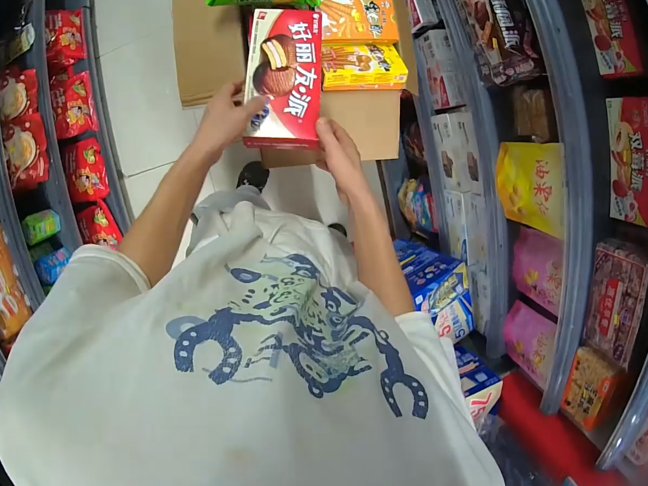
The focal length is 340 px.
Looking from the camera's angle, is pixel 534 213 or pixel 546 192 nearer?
pixel 546 192

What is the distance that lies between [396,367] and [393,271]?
0.180 metres

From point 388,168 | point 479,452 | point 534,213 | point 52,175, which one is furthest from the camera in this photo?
point 388,168

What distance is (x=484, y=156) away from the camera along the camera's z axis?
0.725 meters

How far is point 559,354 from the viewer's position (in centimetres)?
58.3

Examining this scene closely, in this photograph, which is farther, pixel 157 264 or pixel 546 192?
pixel 546 192

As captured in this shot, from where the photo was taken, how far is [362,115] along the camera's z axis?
0.640 m

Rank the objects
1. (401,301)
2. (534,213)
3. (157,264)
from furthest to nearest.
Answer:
(534,213) > (401,301) > (157,264)

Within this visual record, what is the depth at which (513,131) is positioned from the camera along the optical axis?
0.706m

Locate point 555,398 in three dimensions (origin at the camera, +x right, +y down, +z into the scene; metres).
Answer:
(0.576, 0.386, 0.616)

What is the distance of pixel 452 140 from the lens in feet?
2.915

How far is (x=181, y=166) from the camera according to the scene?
377mm

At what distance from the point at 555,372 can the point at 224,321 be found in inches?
29.61

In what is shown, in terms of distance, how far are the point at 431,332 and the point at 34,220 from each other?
1056 mm

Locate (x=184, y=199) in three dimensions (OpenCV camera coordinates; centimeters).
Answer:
(-17.4, -5.4, 39.4)

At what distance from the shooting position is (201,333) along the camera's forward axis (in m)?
0.230

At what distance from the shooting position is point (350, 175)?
0.449m

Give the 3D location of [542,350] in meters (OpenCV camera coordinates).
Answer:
(0.577, 0.286, 0.717)

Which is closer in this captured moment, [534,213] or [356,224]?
[356,224]

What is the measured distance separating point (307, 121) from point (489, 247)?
0.618 meters

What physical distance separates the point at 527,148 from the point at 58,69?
1638mm

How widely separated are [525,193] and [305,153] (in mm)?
478

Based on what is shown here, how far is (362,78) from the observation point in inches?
22.02
